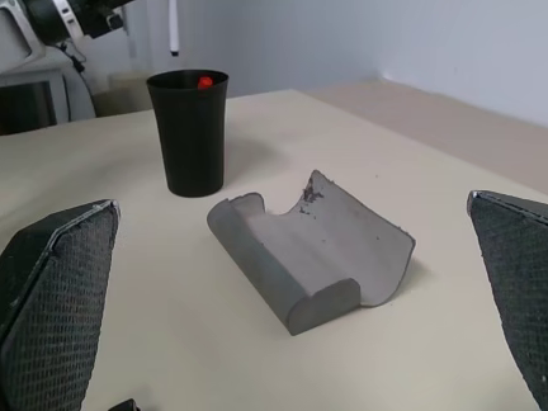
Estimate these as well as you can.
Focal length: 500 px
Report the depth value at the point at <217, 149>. The camera is 500 mm from the point at <217, 149>.
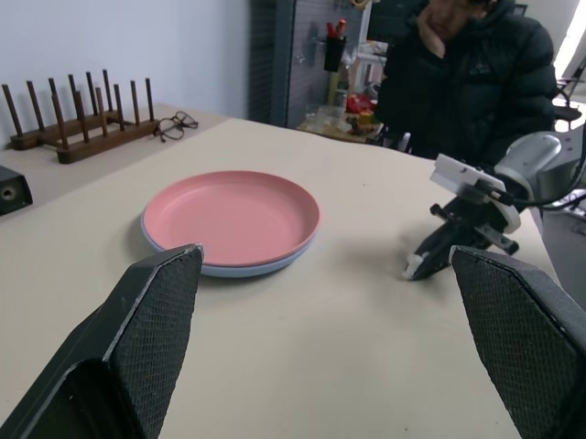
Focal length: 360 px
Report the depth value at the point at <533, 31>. The camera is 863 mm from the point at <533, 31>.
